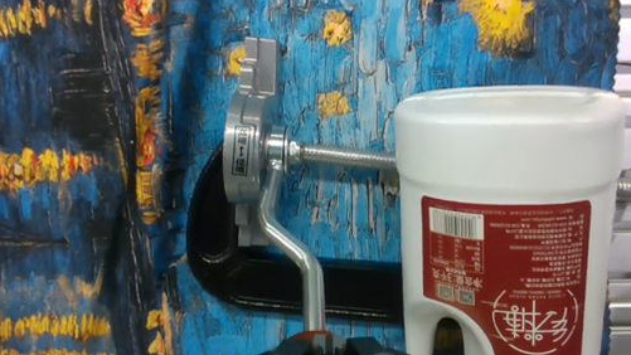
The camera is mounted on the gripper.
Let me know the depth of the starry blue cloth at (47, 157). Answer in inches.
~17.3 inches.
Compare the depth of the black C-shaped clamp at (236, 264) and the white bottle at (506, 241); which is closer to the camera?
The white bottle.
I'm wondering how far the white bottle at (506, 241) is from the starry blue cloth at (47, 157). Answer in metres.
~0.337 metres.
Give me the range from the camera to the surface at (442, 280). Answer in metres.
~0.336 metres.
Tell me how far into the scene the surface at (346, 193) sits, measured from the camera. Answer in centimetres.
~43.4 centimetres.
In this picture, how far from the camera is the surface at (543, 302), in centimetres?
~31.4 centimetres.
